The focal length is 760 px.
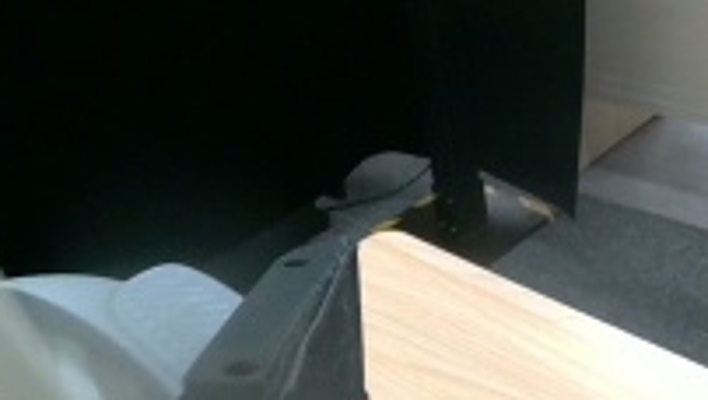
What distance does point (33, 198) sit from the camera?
3.856ft

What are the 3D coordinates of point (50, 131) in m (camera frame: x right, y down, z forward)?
(-0.413, -0.093, 1.165)

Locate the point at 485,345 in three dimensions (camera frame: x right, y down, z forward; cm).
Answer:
(9.6, 10.5, 54.1)

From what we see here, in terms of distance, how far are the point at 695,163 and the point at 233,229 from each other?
128.5 cm

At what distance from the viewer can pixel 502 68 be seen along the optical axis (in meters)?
1.409

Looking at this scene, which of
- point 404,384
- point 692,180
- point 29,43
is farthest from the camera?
point 692,180

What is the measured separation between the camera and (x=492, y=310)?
22.57 inches

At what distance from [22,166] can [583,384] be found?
0.914 meters

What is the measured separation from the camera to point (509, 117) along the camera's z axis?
4.781 feet

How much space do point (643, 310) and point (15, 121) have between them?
45.83 inches

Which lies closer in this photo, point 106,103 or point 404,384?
point 404,384

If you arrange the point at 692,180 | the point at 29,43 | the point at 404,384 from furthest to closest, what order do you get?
the point at 692,180 → the point at 29,43 → the point at 404,384

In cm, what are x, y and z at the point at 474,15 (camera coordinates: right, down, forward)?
(21.9, -32.8, 136.5)

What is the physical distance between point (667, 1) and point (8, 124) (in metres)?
1.251

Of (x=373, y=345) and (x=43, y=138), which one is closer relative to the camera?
(x=373, y=345)

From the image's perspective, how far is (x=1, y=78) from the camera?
1.109 metres

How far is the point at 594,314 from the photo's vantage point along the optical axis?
1.537 metres

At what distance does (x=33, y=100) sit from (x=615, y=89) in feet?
4.071

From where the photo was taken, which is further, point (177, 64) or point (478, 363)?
point (177, 64)

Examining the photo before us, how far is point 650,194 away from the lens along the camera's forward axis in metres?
1.886

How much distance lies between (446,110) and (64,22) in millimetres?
656

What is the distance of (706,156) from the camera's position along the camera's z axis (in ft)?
6.576

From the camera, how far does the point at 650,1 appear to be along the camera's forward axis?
1.603 metres
